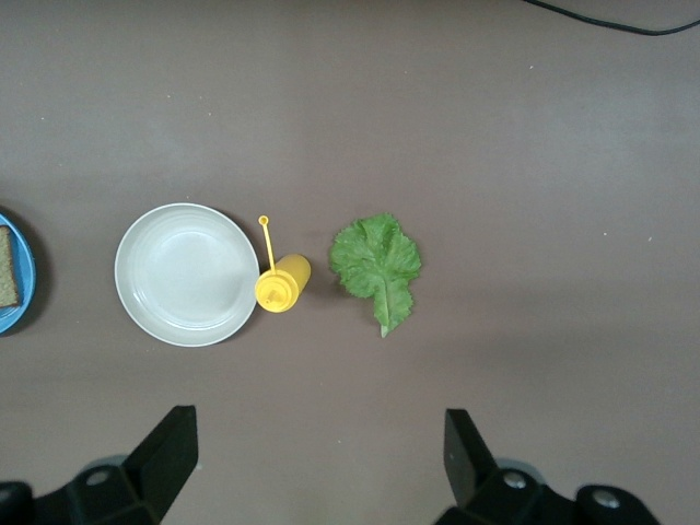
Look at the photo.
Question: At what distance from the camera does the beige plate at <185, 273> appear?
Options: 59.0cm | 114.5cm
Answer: 59.0cm

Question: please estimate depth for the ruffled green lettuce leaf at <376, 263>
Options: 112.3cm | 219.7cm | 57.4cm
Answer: 57.4cm

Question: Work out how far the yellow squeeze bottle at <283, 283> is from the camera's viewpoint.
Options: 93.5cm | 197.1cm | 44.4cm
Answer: 44.4cm

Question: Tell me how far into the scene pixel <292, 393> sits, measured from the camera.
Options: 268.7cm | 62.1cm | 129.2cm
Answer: 62.1cm

